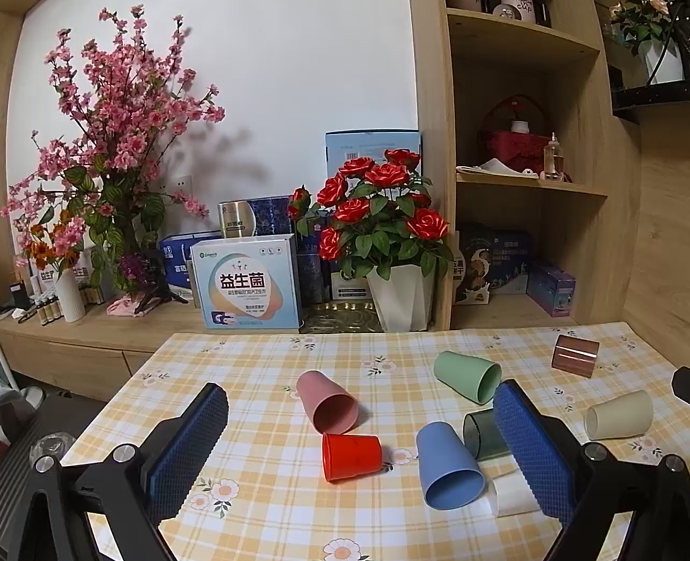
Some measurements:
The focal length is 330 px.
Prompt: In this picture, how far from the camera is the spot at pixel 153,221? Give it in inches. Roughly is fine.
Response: 41 in.

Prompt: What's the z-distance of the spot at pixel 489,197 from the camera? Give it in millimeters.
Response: 951 mm.

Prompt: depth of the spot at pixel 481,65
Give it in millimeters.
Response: 800 mm.

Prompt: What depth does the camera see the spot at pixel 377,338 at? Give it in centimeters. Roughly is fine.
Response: 72 cm.

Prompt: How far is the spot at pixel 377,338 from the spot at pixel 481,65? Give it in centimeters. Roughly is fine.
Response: 87 cm.

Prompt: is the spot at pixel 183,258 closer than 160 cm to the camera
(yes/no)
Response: Yes.

